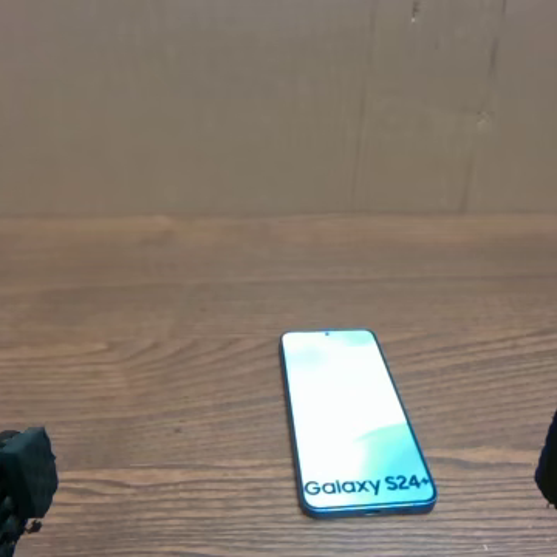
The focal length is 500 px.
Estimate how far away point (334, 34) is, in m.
0.53
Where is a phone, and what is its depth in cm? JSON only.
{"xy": [362, 471], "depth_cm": 29.0}
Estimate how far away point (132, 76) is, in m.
0.53
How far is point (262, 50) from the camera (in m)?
0.53
